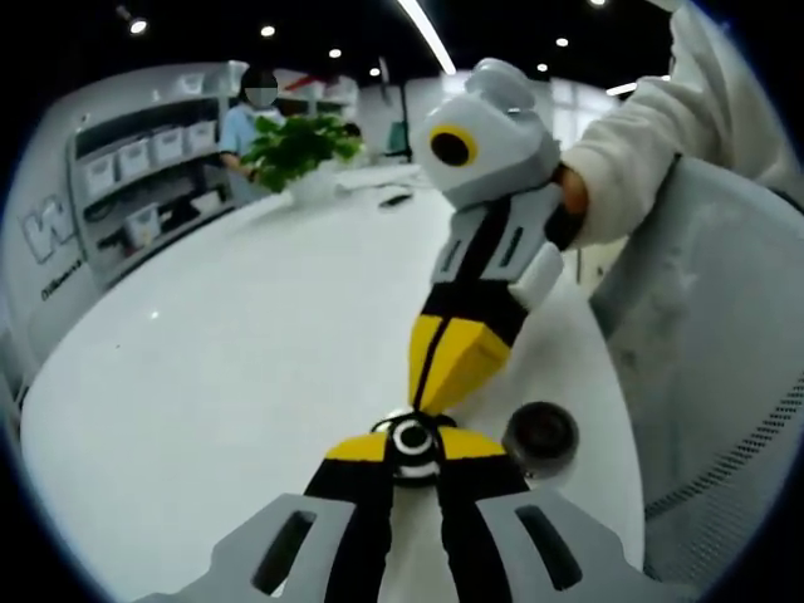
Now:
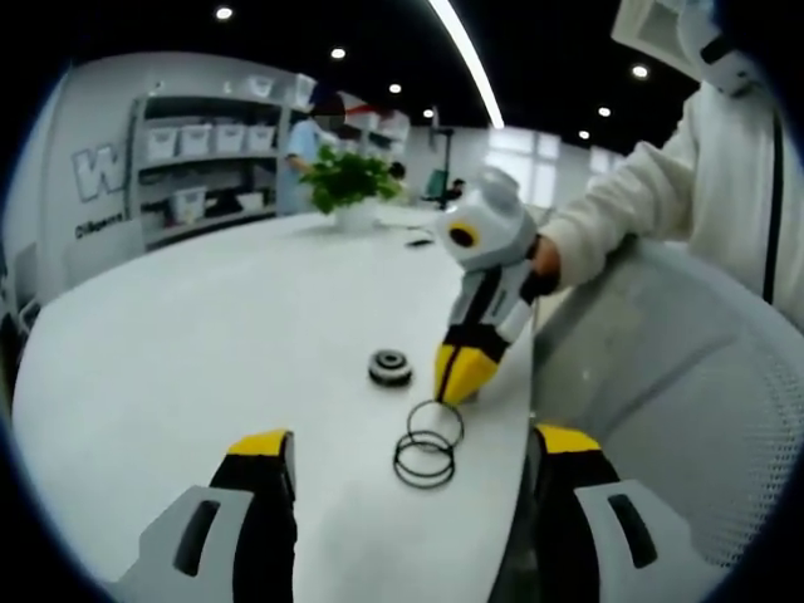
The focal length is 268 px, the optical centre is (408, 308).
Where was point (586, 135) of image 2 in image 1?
[544, 67]
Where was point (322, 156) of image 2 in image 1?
[261, 129]
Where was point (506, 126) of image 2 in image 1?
[459, 70]
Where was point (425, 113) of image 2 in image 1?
[371, 72]
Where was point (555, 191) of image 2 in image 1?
hidden
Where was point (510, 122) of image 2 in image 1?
[462, 65]
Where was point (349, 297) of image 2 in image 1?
[318, 299]
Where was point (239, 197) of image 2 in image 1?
[193, 202]
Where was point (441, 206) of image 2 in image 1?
[408, 160]
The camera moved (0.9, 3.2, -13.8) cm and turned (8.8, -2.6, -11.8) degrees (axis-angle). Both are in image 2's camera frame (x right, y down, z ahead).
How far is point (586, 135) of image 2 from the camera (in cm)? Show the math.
In image 1: (544, 67)
Lens distortion: too large to triangulate
Depth by eye ~ 335.5 cm
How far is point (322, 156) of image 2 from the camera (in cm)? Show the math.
In image 1: (261, 129)
Lens distortion: too large to triangulate
Depth by eye ~ 78.0 cm
